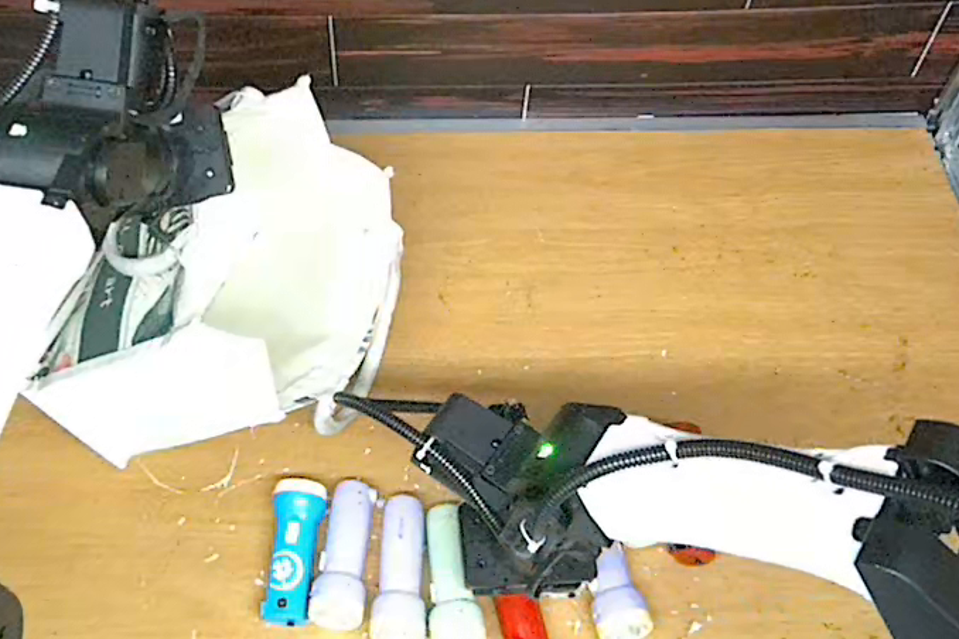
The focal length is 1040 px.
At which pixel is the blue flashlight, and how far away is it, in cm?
(297, 518), 88.4 cm
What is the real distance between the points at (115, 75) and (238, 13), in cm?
51.3
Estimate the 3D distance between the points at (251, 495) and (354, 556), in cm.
12.2
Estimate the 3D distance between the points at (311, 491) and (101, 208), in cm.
42.0
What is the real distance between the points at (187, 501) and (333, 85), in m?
0.499
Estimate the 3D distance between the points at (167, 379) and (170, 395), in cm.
1.2
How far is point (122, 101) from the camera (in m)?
0.598
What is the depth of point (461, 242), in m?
1.116
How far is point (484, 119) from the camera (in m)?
1.239
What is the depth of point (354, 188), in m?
0.899
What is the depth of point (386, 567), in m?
0.862
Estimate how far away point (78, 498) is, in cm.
94.2
